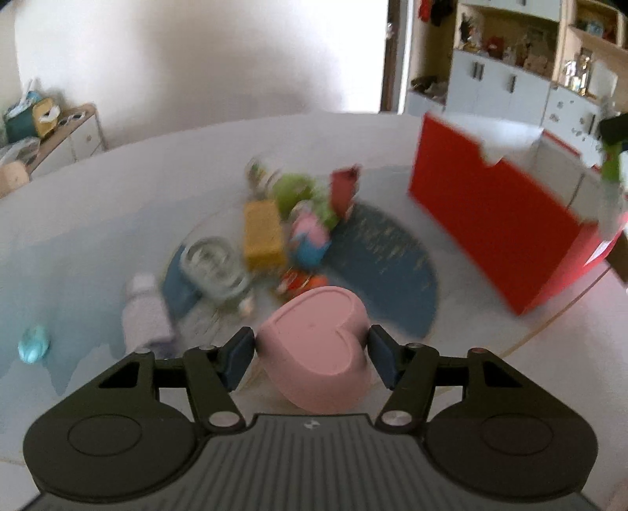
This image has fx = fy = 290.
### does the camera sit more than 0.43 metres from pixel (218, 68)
Yes.

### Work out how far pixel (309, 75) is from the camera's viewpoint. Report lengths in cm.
106.6 centimetres.

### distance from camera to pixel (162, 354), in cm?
17.1 centimetres.

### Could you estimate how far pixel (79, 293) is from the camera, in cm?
22.4 centimetres.

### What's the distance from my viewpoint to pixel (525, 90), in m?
1.329 metres.

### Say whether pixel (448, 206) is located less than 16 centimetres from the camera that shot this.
No.

